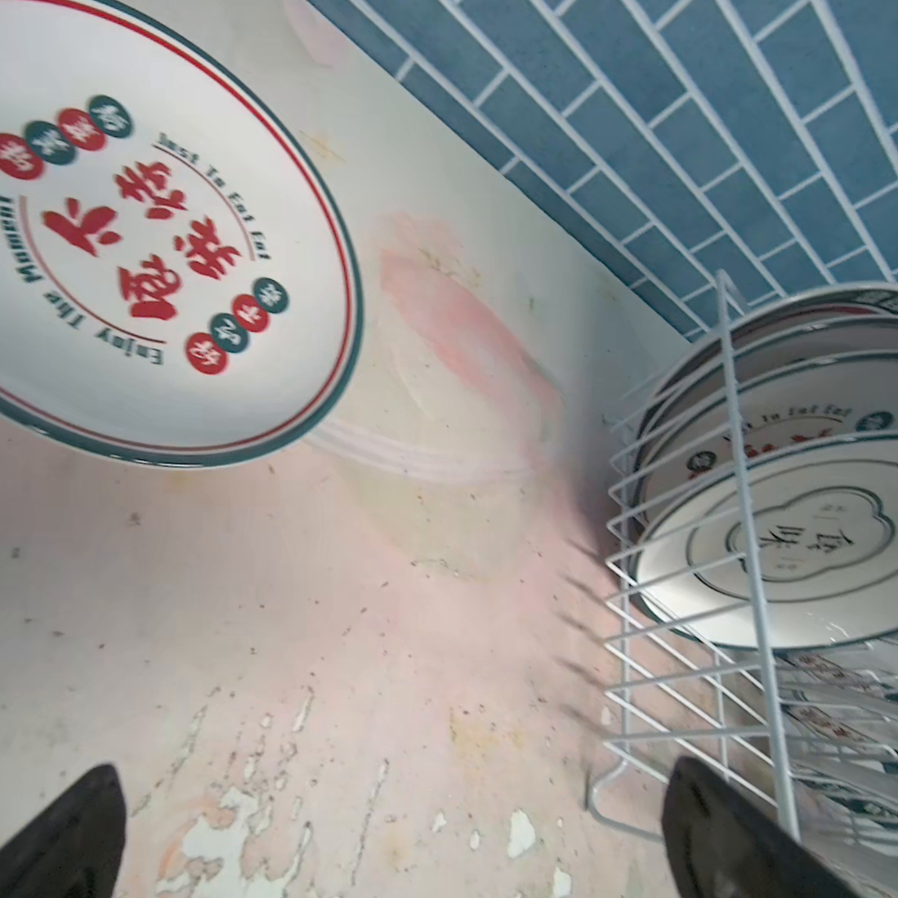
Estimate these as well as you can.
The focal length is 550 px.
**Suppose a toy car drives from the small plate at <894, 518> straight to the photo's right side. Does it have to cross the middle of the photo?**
no

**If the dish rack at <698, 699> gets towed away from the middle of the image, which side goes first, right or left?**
right

